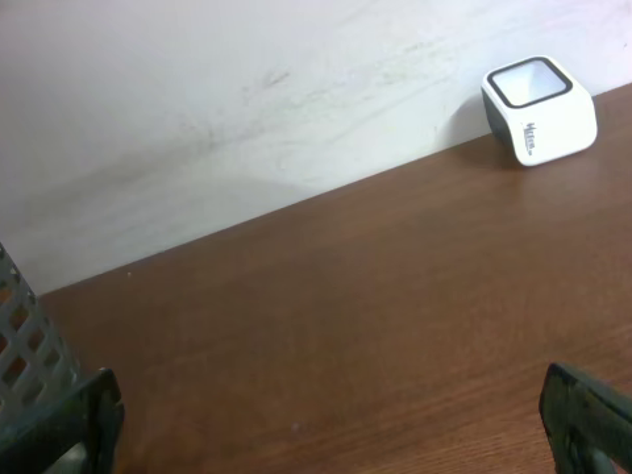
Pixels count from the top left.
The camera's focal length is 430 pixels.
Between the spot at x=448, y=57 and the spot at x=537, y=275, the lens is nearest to the spot at x=537, y=275.
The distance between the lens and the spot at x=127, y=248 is 27.2 in.
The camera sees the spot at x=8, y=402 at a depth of 11.8 in.
